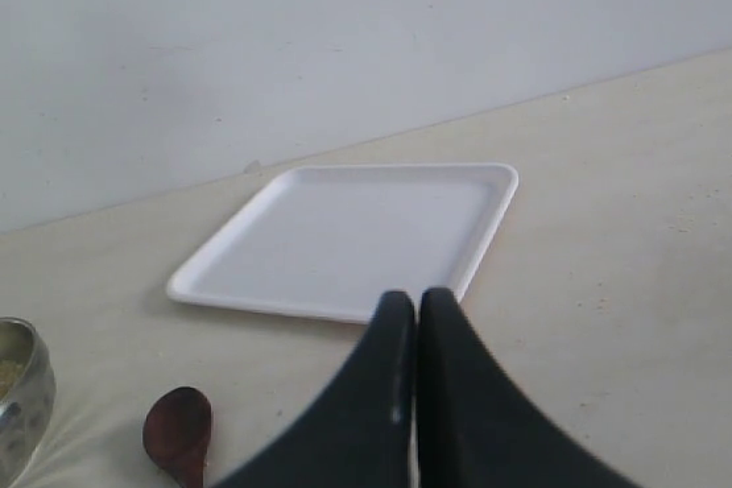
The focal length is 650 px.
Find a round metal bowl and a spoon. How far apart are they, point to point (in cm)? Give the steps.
Round metal bowl: pixel (28, 401), depth ≈ 39.5 cm
Spoon: pixel (177, 426), depth ≈ 38.8 cm
Gap in the image plane ≈ 9.3 cm
Depth gap = 39.5 - 38.8 = 0.7 cm
Distance = √(gap in the image plane² + depth gap²) = √(9.3² + 0.7²) = 9.3 cm
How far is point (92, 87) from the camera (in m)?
0.67
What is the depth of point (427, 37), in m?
0.65
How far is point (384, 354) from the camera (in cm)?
9.1
